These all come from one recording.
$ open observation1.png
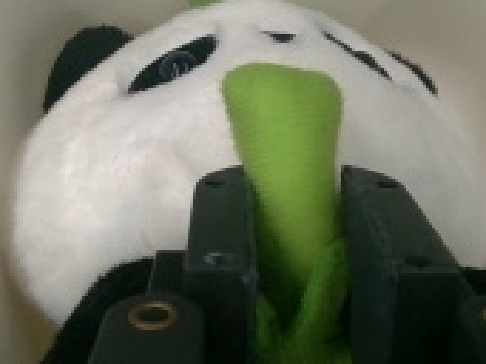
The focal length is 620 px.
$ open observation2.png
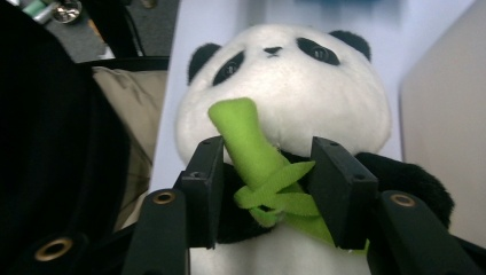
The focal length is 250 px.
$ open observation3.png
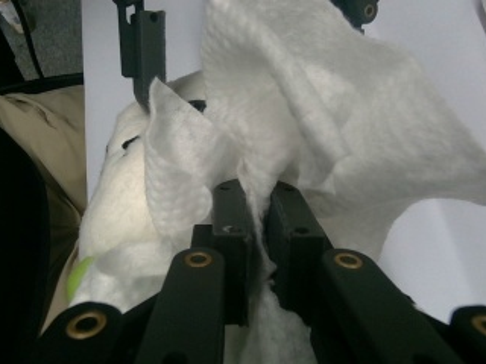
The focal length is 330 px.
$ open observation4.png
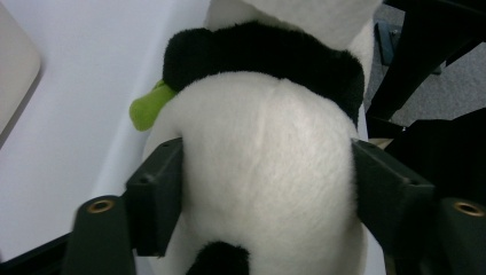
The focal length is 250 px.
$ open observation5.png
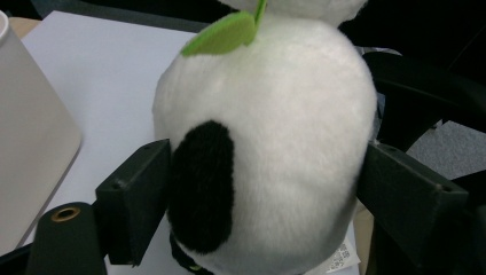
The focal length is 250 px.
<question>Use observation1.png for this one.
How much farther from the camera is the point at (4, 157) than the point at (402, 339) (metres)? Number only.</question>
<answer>0.095</answer>
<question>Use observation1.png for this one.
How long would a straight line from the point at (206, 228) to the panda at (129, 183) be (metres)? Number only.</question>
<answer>0.054</answer>
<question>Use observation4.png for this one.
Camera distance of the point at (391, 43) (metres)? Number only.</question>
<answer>1.273</answer>
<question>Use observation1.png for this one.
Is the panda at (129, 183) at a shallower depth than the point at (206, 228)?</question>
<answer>no</answer>
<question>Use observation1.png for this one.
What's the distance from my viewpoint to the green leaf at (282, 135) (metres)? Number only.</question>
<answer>0.109</answer>
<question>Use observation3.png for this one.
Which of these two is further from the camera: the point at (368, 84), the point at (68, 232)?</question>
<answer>point at (68, 232)</answer>
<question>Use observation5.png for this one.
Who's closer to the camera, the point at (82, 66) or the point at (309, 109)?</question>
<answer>point at (309, 109)</answer>
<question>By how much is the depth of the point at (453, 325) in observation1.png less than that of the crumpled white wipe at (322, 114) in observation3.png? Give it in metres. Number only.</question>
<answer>0.025</answer>
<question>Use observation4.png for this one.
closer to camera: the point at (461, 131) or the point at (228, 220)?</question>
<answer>point at (228, 220)</answer>
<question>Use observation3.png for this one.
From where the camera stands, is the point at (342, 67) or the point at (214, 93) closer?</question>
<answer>point at (342, 67)</answer>
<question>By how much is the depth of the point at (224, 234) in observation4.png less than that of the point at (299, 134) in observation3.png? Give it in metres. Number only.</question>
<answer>0.027</answer>
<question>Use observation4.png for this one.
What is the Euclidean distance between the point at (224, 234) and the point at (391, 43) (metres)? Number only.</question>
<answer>1.513</answer>
